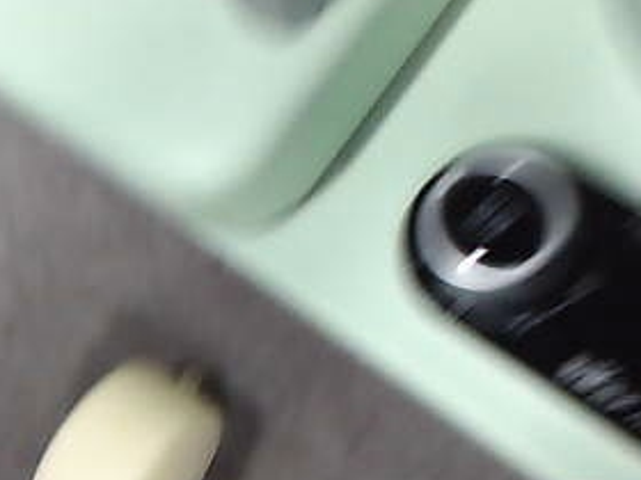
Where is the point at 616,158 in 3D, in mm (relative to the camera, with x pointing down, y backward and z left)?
(-20, -266, -73)

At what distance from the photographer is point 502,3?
290mm

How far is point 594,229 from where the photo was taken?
0.26 metres

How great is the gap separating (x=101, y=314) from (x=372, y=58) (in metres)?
0.14

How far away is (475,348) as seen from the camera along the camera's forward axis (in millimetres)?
256

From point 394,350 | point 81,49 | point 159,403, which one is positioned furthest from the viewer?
point 159,403

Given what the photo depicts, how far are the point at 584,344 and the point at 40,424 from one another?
0.632 feet

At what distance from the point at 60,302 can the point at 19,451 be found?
0.179 feet

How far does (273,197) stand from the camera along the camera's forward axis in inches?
10.63

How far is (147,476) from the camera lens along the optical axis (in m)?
0.29

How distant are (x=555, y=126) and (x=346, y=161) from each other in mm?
54

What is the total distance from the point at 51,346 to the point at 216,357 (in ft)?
0.21

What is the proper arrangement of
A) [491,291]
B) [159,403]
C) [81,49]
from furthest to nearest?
[159,403] → [81,49] → [491,291]

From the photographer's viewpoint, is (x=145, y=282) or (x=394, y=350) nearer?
(x=394, y=350)

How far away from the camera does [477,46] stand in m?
0.29

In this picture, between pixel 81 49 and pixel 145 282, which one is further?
pixel 145 282

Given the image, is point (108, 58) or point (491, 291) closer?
point (491, 291)

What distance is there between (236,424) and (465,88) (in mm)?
128

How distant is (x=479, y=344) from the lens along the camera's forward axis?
256 mm

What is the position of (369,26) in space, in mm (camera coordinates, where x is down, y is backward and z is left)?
(-54, -266, -12)

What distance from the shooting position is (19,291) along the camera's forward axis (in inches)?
14.58

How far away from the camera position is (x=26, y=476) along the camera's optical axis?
0.34 metres

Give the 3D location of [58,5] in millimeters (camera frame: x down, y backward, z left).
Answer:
(-68, -295, 76)
